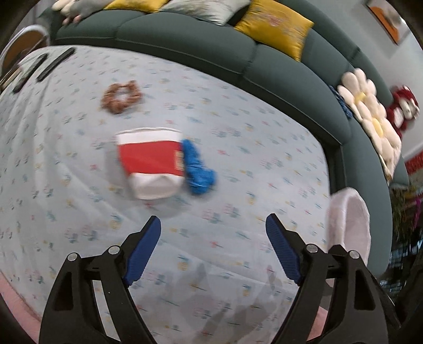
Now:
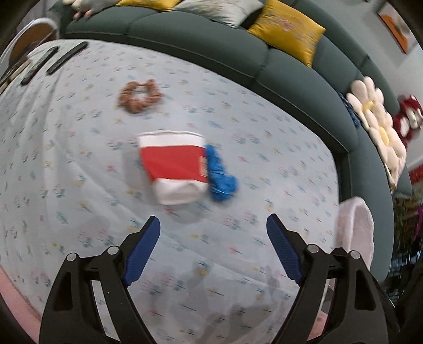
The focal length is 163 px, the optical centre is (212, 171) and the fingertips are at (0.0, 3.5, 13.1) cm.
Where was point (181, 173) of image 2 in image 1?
[156, 167]
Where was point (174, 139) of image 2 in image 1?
[150, 135]
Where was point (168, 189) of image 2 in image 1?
[142, 183]
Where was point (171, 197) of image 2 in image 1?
[146, 191]
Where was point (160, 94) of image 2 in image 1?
[140, 94]
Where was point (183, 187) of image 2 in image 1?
[155, 180]
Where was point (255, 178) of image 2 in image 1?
[235, 170]
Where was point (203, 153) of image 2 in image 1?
[179, 147]
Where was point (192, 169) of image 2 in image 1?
[167, 163]
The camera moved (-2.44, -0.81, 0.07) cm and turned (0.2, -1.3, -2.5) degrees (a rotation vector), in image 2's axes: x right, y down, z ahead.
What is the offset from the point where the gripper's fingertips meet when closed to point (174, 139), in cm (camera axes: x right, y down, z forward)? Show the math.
Same point in image 1: (150, 135)
Lens distortion: too large to triangulate
Depth ≈ 19.3 cm
Right of the camera ≈ -4.7 cm
Down from the camera ≈ -4.0 cm
From the fingertips = (right, down, depth) - fingertips = (-4.7, -4.0, 19.3) - (0.0, 3.5, 13.1) = (-4.7, -7.5, 6.2) cm
Would closing now pinch that exact spot? no
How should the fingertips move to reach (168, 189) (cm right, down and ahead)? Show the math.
Same point in image 1: (142, 183)
Lens distortion: too large to triangulate
Depth ≈ 15.7 cm
Right of the camera = (x - centre x) * depth / focal length = (168 - 212) * 15.7 / 163 = -4.2 cm
Down from the camera = (y - centre y) * depth / focal length = (189 - 171) * 15.7 / 163 = 1.7 cm
From the fingertips = (right, down, depth) - fingertips = (-4.2, 1.7, 15.7) - (0.0, 3.5, 13.1) = (-4.2, -1.8, 2.6) cm
Would closing now pinch that exact spot? no
